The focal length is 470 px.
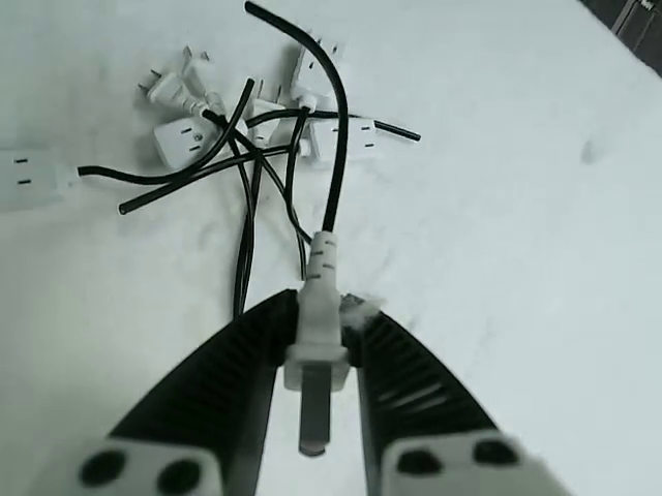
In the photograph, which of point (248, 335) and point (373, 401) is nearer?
point (373, 401)

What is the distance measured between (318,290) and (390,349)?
26mm

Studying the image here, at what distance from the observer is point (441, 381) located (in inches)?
3.87

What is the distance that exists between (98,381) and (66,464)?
0.708 feet

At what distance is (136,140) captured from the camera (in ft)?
0.968

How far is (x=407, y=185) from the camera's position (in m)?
0.341

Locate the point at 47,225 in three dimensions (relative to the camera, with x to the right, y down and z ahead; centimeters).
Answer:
(-16.0, -0.9, 27.2)

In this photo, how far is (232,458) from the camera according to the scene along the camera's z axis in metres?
0.080

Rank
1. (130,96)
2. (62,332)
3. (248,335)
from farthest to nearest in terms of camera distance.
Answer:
(130,96) → (62,332) → (248,335)

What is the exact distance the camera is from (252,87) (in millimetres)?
309

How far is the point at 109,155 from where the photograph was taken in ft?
0.948

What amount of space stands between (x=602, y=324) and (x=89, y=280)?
0.366 meters

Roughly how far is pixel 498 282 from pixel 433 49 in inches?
7.36

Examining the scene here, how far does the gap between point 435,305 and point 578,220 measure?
0.482 ft

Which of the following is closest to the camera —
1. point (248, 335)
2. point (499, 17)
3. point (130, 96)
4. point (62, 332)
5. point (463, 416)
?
point (463, 416)

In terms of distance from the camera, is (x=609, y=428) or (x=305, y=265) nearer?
(x=305, y=265)

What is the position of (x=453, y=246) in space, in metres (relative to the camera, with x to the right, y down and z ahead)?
(0.094, 0.003, 0.343)

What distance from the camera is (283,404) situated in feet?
0.953

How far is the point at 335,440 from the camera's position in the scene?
29.5cm

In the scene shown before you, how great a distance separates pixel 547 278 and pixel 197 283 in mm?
258

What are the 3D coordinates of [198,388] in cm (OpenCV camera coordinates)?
(-2.6, 3.0, 9.6)

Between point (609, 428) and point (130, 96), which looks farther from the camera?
point (609, 428)

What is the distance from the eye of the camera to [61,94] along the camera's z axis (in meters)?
0.289
